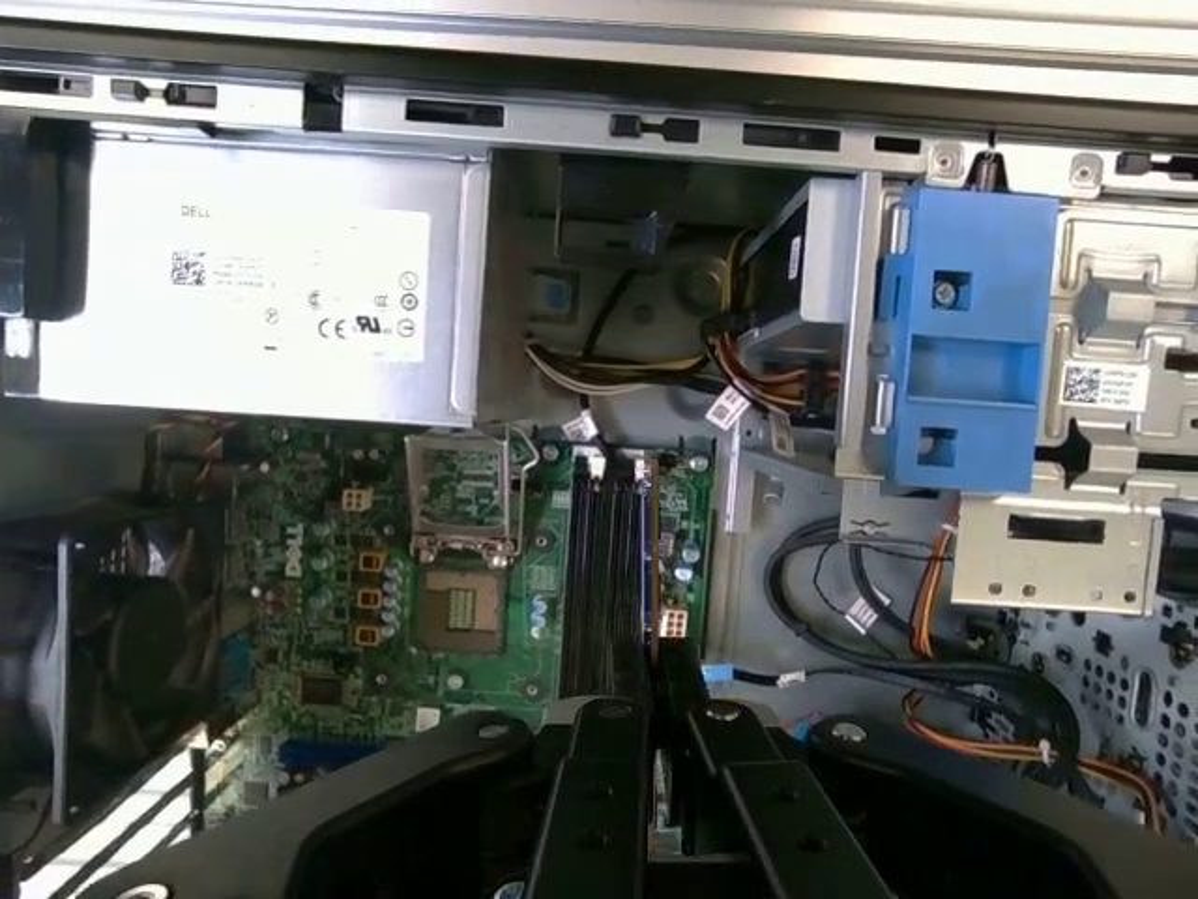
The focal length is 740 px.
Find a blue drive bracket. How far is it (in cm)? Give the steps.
Position in the image: (966, 291)
Endpoints: (946, 488), (975, 193)
Size in pixels = √((975 - 946)² + (488 - 193)²) = 296 px
Actual size ≈ 8.1 cm
Distance = focal length × actual size / size in pixels = 740 × 8.1 / 296 = 20.2 cm
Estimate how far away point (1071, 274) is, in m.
0.211
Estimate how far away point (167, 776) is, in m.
0.344
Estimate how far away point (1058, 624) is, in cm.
32.1
